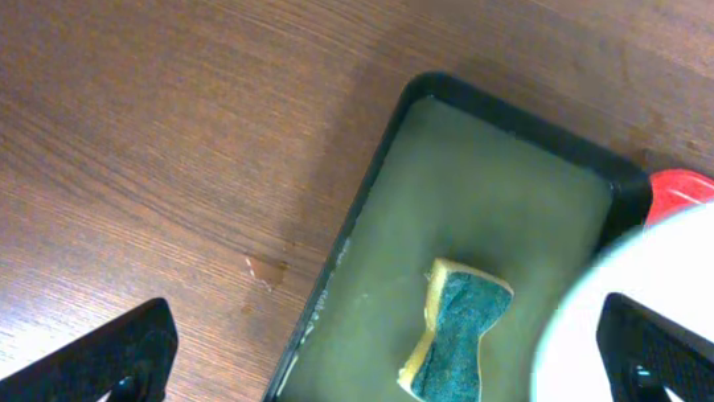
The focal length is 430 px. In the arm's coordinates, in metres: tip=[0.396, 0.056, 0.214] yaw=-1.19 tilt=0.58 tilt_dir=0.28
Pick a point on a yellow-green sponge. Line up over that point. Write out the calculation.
Yellow-green sponge: pixel (458, 324)
Going straight down, the gripper lands at: (367, 251)
Gap right in the image ≈ 0.061 m
Gap up in the image ≈ -0.047 m
Image right, in the arm's axes = (cos(yaw), sin(yaw)) = (cos(-1.19), sin(-1.19)) = (0.372, -0.928)
Image up, in the arm's axes = (-sin(yaw), cos(yaw)) = (0.928, 0.372)
Move = gap right * image right + gap up * image up = 0.061 * (0.372, -0.928) + (-0.047) * (0.928, 0.372) = (-0.021, -0.074) m
Target = tip + move = (0.396, 0.056) + (-0.021, -0.074) = (0.375, -0.018) m
Length of the move = sqrt((-0.021)^2 + (-0.074)^2) = 0.077 m
Lined up before moving (within 0.02 m)? 0.077 >= 0.02, so no
